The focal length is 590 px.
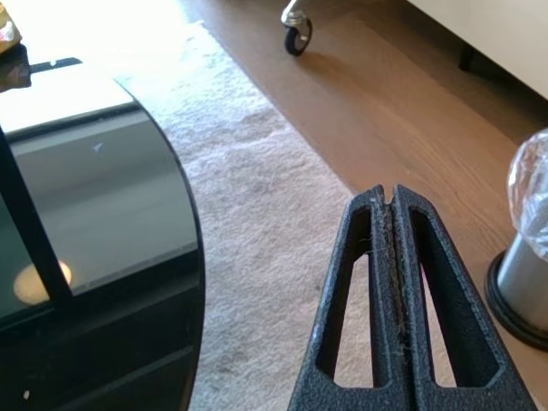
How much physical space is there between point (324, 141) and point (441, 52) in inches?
20.77

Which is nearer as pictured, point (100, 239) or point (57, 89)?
point (100, 239)

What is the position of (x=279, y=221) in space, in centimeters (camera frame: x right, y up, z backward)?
(1.4, -3.3, -113.5)

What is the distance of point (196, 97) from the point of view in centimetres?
143.5

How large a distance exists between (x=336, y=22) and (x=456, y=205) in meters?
0.789

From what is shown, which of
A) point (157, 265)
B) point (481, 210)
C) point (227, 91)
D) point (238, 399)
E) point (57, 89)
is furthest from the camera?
point (227, 91)

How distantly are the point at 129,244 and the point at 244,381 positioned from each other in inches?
19.22

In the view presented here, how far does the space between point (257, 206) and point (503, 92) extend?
748 mm

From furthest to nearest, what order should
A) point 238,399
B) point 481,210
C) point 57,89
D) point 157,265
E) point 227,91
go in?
1. point 227,91
2. point 481,210
3. point 238,399
4. point 57,89
5. point 157,265

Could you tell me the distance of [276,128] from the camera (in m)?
1.351

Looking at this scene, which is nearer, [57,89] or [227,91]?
[57,89]

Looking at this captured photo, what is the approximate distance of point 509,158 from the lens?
1.287 meters

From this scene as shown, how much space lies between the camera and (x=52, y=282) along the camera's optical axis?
43.7cm

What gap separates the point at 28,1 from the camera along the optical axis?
70.58 inches

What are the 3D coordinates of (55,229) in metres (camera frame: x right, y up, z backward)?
(-0.166, -0.020, -0.475)

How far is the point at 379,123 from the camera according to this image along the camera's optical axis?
1.378 m

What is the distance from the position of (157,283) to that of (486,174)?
983mm

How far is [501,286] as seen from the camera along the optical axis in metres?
0.974

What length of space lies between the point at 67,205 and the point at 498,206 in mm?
921

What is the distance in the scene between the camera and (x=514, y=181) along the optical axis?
0.815m

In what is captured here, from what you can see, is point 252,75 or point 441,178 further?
point 252,75

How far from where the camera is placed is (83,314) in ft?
1.368

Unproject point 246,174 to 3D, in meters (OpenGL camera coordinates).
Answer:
(-0.051, 0.061, -1.234)
